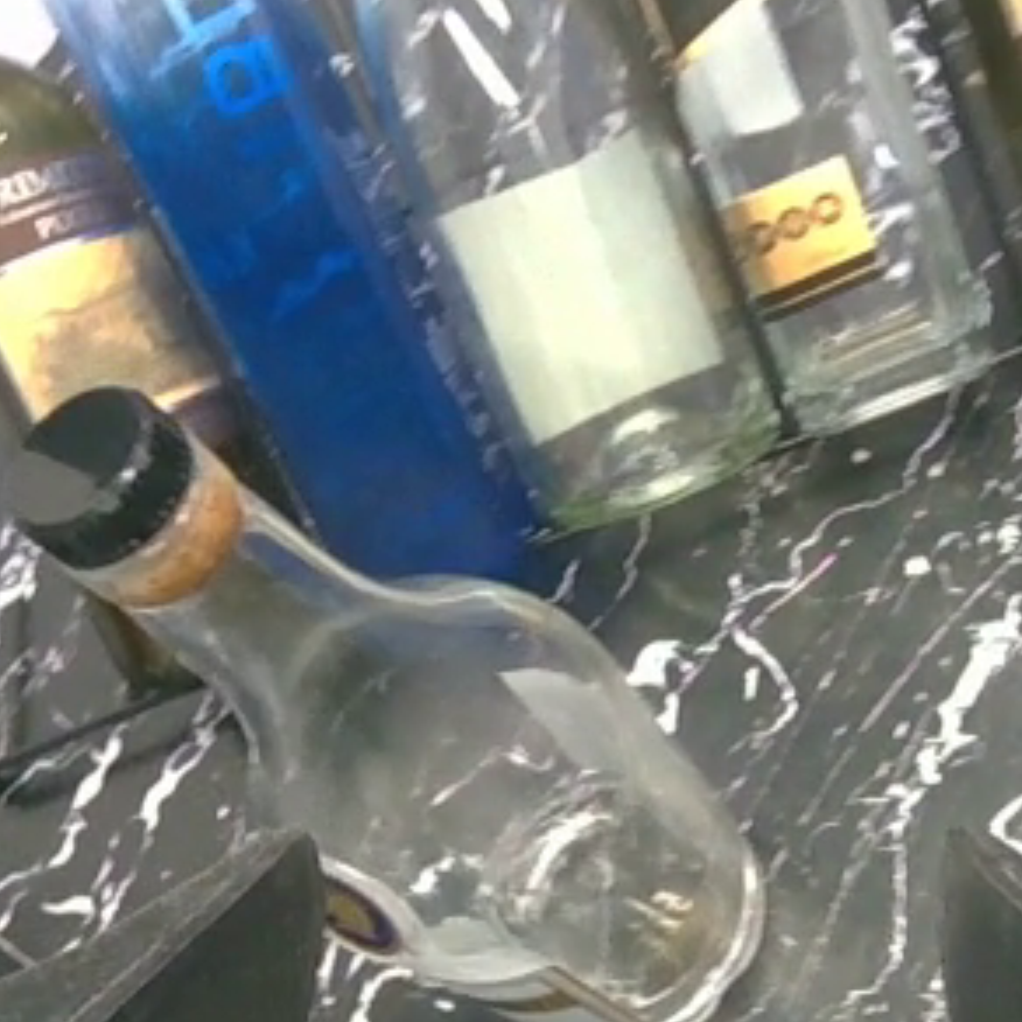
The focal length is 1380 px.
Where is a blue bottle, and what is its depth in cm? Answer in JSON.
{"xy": [190, 33], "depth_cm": 39.1}
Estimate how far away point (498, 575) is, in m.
0.46
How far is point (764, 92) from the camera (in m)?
0.39
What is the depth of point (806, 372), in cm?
42.4
